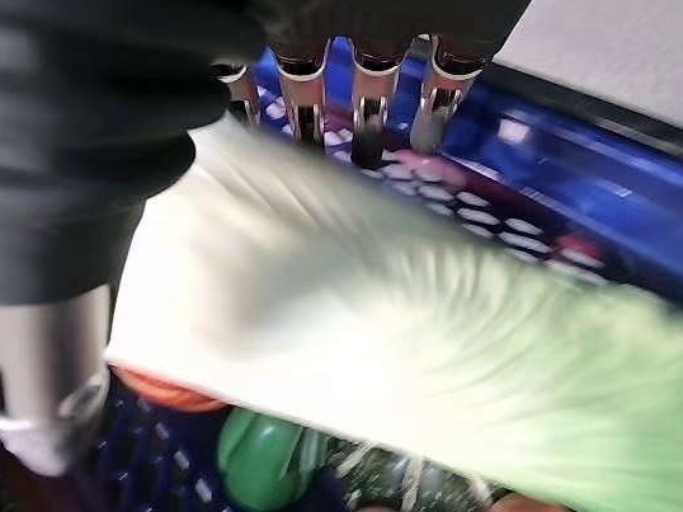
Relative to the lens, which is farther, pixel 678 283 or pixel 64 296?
pixel 678 283

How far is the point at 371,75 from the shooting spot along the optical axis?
0.424 feet

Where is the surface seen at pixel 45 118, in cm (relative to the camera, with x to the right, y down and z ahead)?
(-3.2, -1.5, 4.2)

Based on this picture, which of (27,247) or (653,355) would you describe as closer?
(27,247)

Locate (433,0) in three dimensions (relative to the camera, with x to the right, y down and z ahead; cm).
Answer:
(1.7, -4.7, 7.4)

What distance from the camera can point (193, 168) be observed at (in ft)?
0.41

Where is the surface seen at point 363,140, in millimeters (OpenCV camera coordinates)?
(9, -45, 157)

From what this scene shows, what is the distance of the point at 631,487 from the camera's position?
128 mm

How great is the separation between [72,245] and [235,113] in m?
0.10

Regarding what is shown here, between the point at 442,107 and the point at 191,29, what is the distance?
0.11 meters

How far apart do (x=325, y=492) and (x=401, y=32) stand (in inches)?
11.39

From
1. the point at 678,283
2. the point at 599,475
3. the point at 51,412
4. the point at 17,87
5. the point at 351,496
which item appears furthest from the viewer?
the point at 351,496

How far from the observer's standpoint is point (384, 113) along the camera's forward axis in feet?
0.48

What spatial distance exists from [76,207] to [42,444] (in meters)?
0.04

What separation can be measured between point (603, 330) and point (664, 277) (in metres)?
0.05

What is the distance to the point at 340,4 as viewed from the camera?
7.3 cm

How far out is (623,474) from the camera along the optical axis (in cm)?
12.7

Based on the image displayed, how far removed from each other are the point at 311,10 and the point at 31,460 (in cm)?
9.2

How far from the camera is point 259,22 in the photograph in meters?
0.06

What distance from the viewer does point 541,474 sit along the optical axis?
0.13 meters

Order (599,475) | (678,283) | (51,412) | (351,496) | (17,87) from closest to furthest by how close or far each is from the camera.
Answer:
1. (17,87)
2. (51,412)
3. (599,475)
4. (678,283)
5. (351,496)

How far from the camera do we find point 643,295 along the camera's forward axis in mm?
148

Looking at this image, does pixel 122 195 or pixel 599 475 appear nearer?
pixel 122 195
